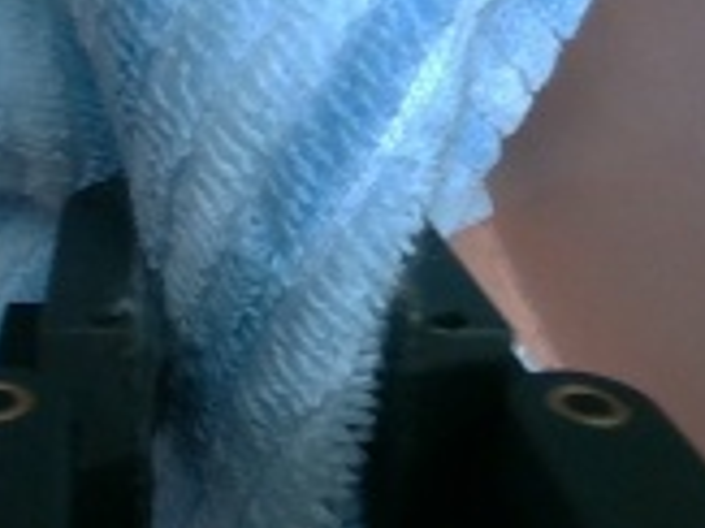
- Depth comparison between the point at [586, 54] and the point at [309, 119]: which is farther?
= point at [586, 54]
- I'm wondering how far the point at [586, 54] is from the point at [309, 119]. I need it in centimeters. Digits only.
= 8.0
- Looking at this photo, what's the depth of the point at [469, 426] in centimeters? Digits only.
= 7.9
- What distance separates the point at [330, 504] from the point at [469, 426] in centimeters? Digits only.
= 1.4
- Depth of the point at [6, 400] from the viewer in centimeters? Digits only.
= 6.8
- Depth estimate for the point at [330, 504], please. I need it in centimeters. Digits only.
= 8.2
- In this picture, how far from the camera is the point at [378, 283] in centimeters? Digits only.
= 7.8
